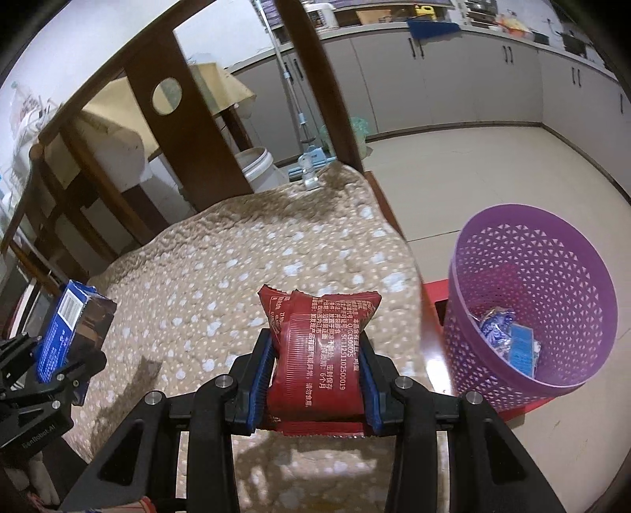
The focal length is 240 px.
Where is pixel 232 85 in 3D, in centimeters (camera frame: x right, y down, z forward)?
(-33.7, -79.5, 76.2)

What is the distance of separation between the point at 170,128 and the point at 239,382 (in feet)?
1.04

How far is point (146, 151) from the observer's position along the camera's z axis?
30.8 cm

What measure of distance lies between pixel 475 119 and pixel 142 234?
1857mm

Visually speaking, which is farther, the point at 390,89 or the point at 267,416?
the point at 390,89

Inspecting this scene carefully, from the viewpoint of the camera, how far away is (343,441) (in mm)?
116

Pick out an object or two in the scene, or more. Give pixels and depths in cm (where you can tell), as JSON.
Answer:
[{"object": "red packet", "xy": [316, 351], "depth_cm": 9.0}, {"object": "purple perforated plastic basket", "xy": [529, 307]}]

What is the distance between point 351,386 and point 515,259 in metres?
0.30

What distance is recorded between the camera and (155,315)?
0.26 meters

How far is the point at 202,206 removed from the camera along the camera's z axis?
324 millimetres

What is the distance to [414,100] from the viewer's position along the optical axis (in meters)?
1.08

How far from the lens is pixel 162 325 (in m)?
0.24

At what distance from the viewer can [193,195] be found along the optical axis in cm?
30.8

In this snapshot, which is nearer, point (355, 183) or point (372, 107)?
point (355, 183)

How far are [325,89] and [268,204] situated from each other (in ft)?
0.56

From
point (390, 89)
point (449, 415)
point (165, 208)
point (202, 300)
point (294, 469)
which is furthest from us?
point (165, 208)

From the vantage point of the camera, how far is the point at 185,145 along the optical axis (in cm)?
25.3

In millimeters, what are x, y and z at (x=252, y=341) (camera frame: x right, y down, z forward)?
(-48, 57, 190)
